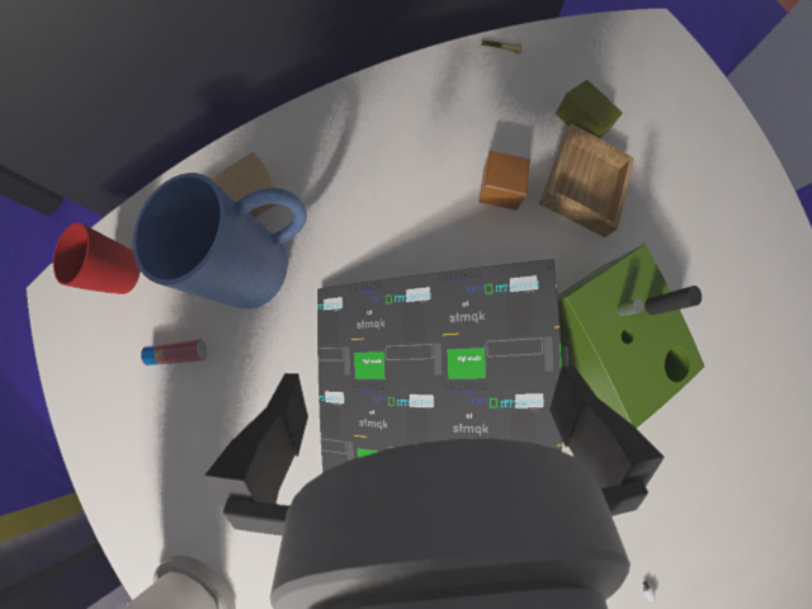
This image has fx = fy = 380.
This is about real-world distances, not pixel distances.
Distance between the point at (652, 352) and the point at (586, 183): 164mm
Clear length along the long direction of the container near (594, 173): 70mm
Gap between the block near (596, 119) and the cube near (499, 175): 83mm
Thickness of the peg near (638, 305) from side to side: 8mm
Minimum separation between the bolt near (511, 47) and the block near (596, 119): 76mm
